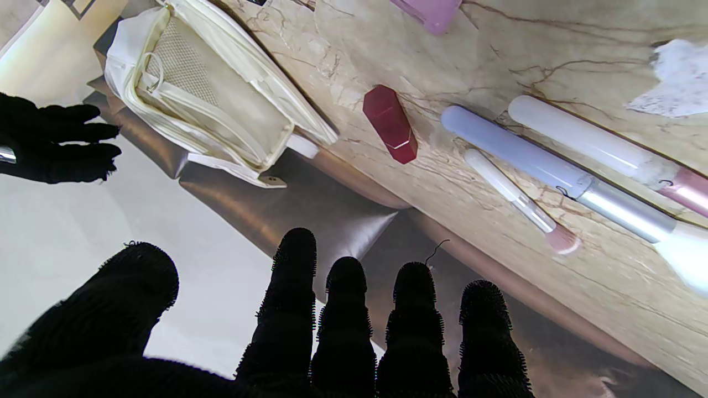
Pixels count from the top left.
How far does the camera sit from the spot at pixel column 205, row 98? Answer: 378 mm.
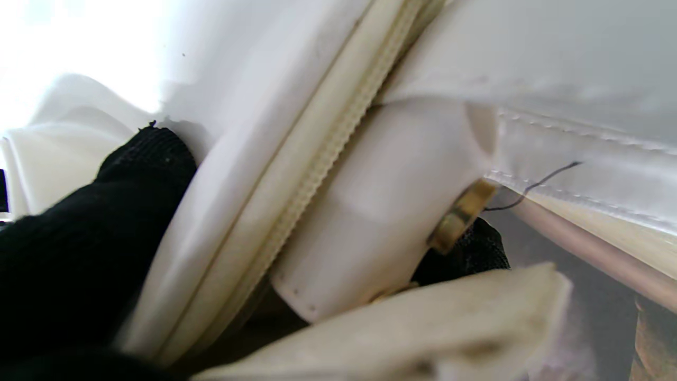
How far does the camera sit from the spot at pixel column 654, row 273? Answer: 333 mm.
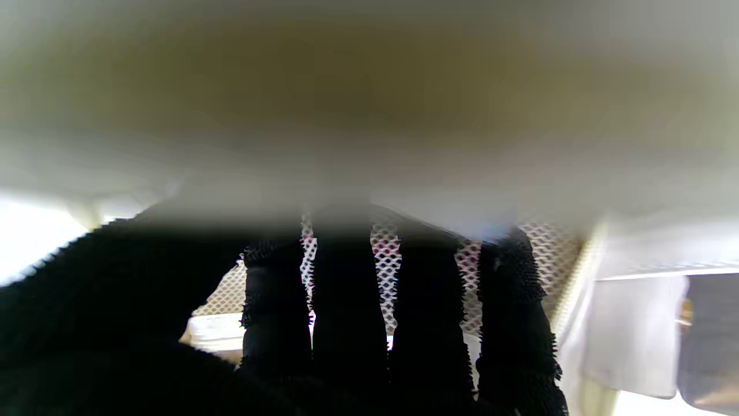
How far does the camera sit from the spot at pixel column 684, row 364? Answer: 298 mm.
